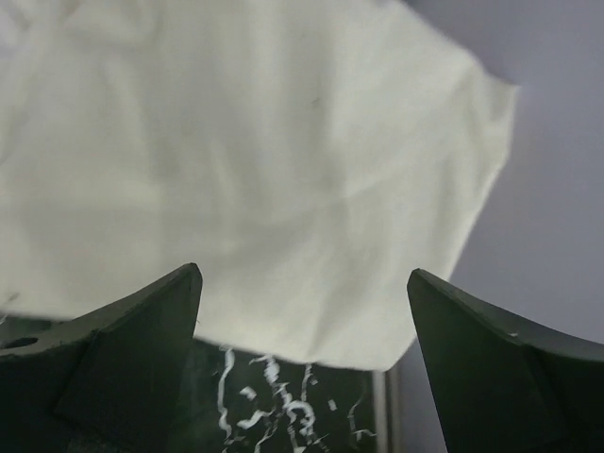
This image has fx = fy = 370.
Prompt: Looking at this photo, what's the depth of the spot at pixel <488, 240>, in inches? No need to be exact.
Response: 9

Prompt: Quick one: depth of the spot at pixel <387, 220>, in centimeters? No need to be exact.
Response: 22

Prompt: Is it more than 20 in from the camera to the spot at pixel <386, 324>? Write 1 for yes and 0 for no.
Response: 0

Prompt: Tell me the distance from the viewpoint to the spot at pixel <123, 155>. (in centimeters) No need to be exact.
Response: 16

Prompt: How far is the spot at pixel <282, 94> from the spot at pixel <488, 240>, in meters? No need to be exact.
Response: 0.16

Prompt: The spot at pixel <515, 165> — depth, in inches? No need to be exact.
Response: 8

